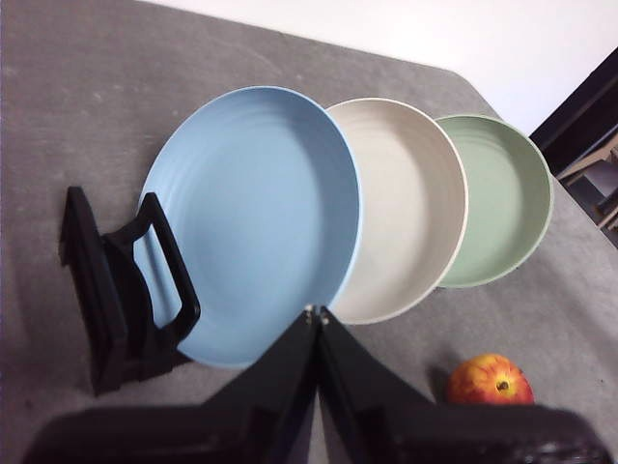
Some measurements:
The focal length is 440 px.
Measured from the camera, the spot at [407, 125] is 38.5 centimeters away.
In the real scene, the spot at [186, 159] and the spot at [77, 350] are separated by 16.6 centimeters, point to point.
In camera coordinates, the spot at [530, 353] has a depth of 54.9 centimeters.
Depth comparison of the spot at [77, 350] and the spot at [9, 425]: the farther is the spot at [77, 350].
